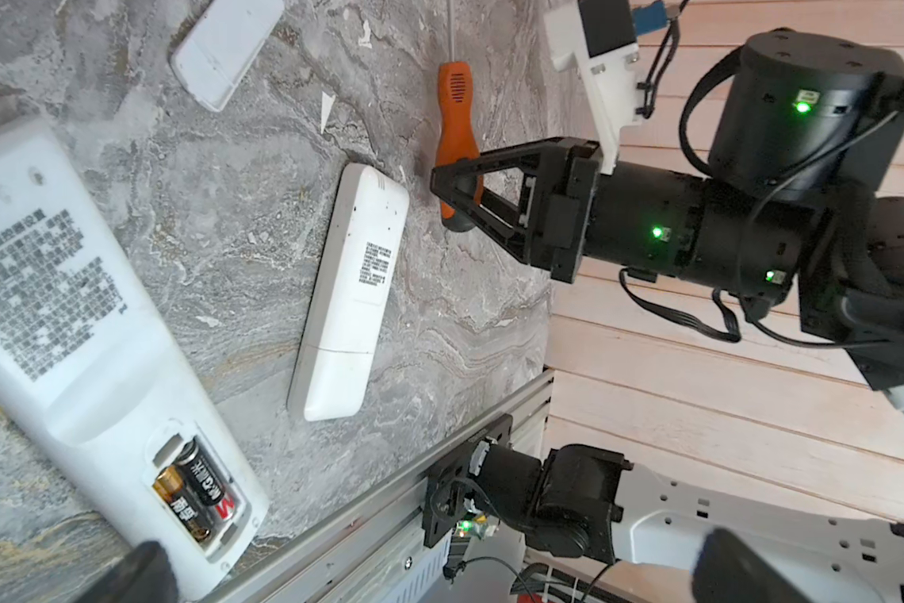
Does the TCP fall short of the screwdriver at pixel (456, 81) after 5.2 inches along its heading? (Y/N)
Y.
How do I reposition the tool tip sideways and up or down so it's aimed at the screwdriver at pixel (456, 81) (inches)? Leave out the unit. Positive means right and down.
(0.8, -1.2)
